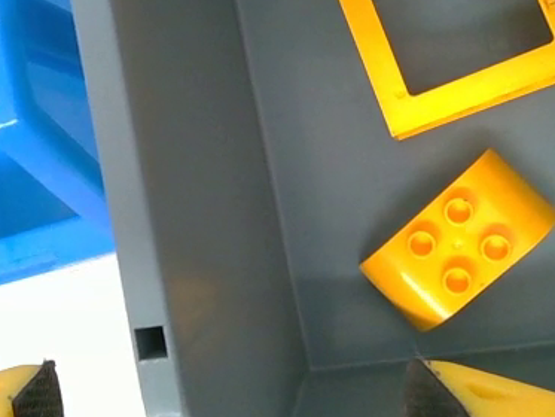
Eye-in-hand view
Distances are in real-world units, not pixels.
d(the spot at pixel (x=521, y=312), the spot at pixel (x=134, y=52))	16.1cm
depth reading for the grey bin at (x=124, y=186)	12.7cm
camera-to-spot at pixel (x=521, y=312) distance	21.5cm
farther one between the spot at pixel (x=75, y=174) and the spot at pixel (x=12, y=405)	the spot at pixel (x=75, y=174)
